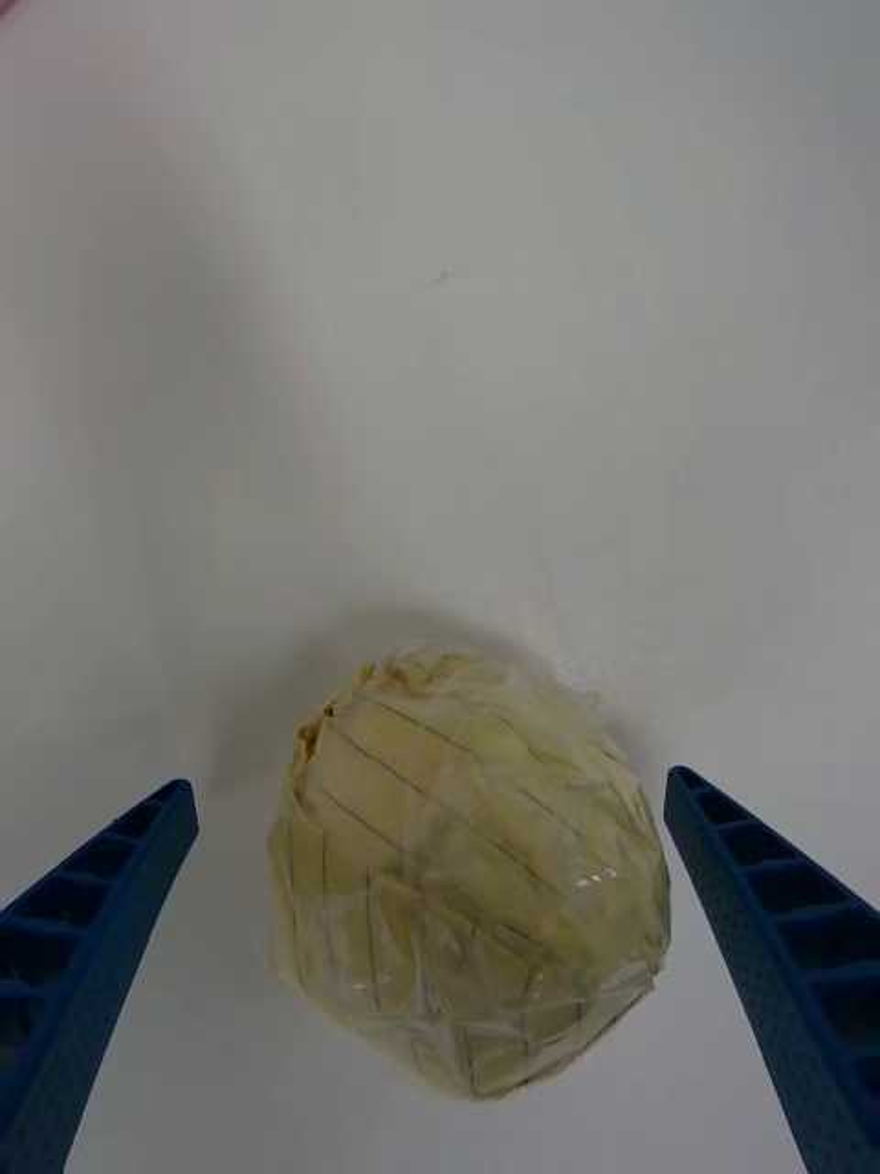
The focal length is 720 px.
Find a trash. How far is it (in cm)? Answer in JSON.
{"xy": [466, 872], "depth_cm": 9.3}
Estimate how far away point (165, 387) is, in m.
0.15
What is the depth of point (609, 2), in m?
0.17
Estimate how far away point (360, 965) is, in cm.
9.9
